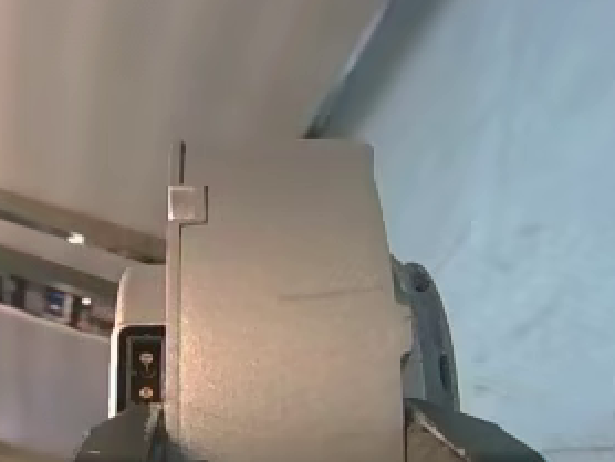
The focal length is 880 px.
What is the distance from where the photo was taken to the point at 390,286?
0.324 ft

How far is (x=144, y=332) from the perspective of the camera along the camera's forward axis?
10.4cm

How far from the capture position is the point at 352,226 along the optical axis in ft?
0.342

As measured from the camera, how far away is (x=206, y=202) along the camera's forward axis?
10.6 centimetres

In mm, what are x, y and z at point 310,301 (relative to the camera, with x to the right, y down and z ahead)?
(0, 8, 97)

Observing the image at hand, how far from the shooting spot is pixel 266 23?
33.78 inches

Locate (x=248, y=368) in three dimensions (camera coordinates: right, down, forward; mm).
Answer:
(-6, 14, 91)

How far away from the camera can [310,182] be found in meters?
0.109

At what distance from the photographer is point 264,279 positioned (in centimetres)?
9.8

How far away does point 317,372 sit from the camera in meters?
0.092

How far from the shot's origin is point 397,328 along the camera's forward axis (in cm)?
9.6

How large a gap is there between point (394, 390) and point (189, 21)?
0.804m

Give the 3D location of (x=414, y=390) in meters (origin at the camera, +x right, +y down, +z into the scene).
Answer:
(0.012, 0.018, 0.100)
